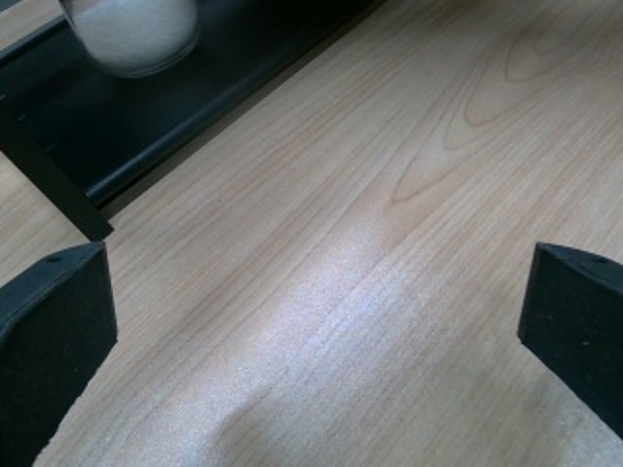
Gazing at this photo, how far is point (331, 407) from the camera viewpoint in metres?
0.11

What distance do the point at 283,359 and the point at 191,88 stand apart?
14.2 centimetres

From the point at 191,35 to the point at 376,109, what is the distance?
0.11 meters

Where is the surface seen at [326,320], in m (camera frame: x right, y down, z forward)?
(0.004, 0.026, 0.126)

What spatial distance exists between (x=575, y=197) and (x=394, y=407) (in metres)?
0.09

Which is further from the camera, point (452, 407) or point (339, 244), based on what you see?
point (339, 244)

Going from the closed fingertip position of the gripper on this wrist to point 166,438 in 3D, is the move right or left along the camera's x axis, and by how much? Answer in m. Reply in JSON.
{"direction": "left", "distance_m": 0.039}

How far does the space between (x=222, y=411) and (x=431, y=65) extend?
16.5 cm

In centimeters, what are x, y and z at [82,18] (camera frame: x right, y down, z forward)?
(-10.9, -10.2, 19.0)

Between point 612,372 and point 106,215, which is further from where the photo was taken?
point 106,215

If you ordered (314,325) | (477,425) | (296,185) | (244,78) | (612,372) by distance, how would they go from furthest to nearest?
(244,78) → (296,185) → (314,325) → (477,425) → (612,372)

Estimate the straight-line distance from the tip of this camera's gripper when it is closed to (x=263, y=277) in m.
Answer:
0.03

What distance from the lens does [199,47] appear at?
223 millimetres

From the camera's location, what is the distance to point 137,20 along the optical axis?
0.19 meters

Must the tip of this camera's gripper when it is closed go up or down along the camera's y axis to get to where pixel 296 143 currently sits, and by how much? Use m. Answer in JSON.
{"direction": "up", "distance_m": 0.045}

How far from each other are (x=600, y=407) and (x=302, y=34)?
0.628 feet

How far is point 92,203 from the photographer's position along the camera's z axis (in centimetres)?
15.1

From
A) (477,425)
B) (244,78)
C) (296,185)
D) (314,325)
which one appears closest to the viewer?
(477,425)

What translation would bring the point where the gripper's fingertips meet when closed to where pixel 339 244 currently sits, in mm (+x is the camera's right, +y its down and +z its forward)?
(10, -4, 27)

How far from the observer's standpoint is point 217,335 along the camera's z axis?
0.421 ft

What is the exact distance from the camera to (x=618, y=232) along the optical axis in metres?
0.13

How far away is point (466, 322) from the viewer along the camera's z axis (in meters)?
0.12

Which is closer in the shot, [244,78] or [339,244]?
[339,244]

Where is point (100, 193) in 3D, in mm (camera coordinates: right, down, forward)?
(-84, -16, 160)

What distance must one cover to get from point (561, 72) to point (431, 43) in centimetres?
5.7

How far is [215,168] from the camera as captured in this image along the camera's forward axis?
6.97 inches

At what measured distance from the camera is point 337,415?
0.11m
